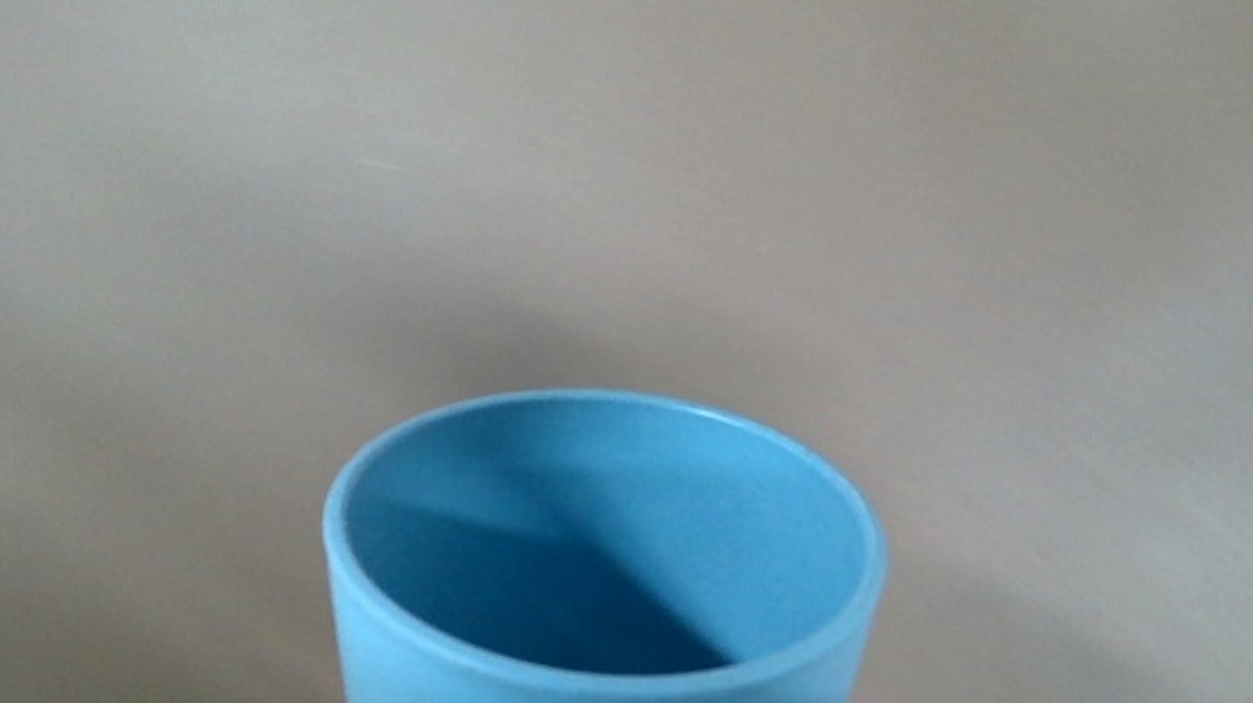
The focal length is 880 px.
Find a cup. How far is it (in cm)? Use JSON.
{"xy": [604, 593], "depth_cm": 17.3}
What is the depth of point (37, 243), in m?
0.34
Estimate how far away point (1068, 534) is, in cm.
26.5
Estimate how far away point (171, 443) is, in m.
0.33
